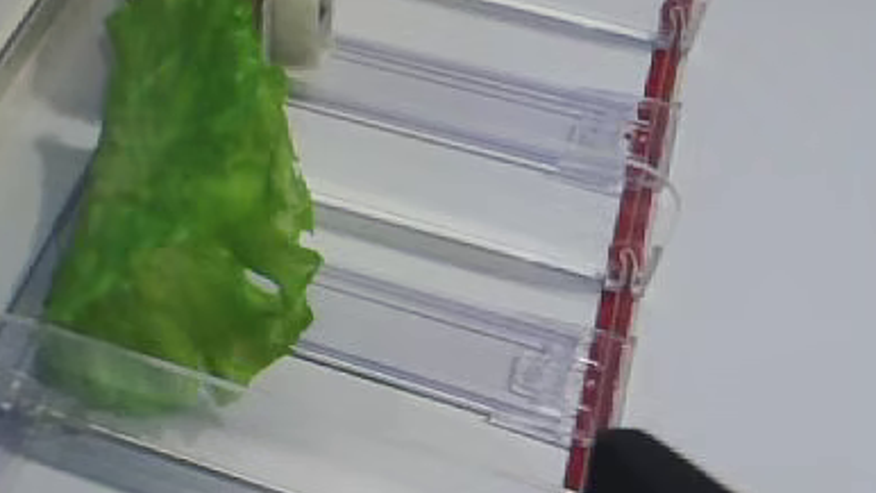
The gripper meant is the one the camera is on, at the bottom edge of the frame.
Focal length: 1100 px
- Euclidean distance to the lettuce at pixel [187, 271] from fingertips: 187 mm
